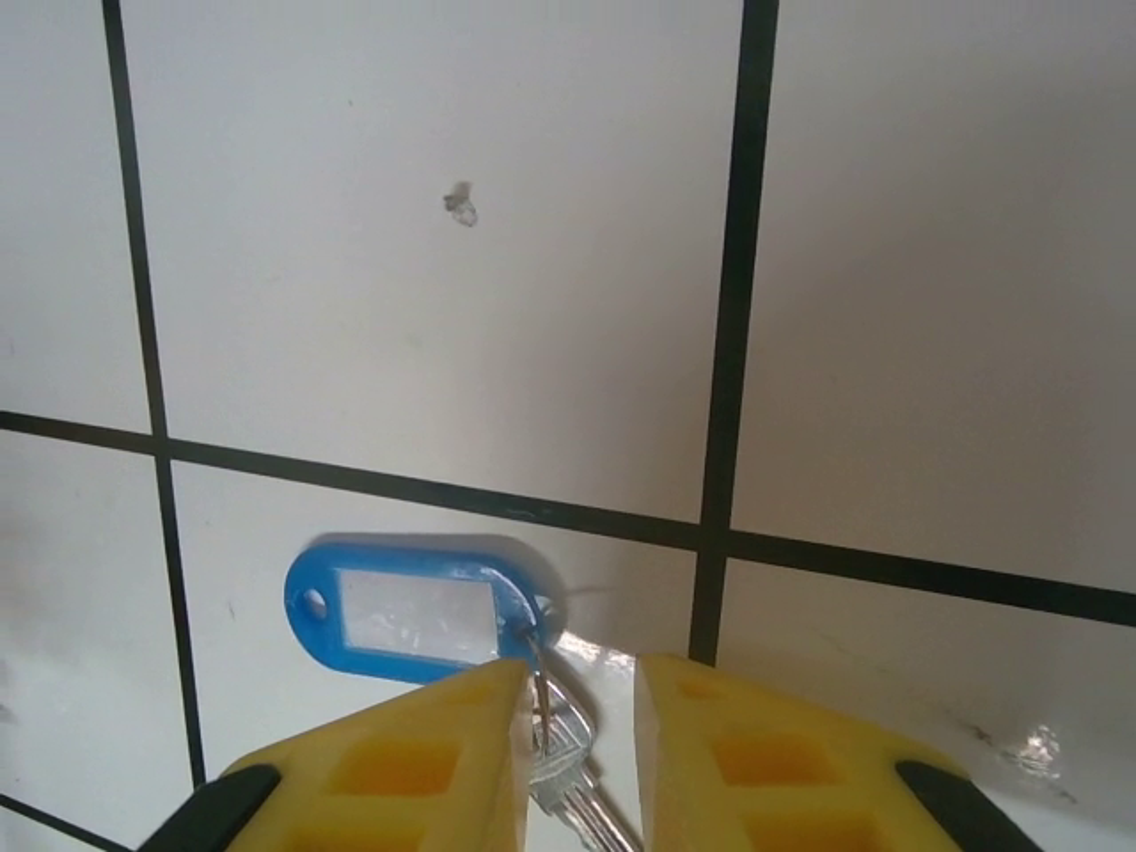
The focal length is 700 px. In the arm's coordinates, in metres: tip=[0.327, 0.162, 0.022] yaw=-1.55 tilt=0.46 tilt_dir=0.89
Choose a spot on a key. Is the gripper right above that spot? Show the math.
Key: at (561, 760)
Going straight down, the gripper lands at: (609, 653)
Error right in the image ≈ -0.009 m
Error up in the image ≈ -0.020 m
Image right, in the arm's axes = (cos(yaw), sin(yaw)) = (cos(-1.55), sin(-1.55)) = (0.021, -1.000)
Image up, in the arm's axes = (-sin(yaw), cos(yaw)) = (1.000, 0.021)
Move = error right × image right + error up × image up = -0.009 × (0.021, -1.000) + (-0.020) × (1.000, 0.021) = (-0.020, 0.009) m
Goal = tip + move = (0.327, 0.162) + (-0.020, 0.009) = (0.307, 0.171) m
Length of the move = √((-0.020)² + 0.009²) = 0.022 m
Lined up (within 0.02 m)? 0.022 ≥ 0.02, so no
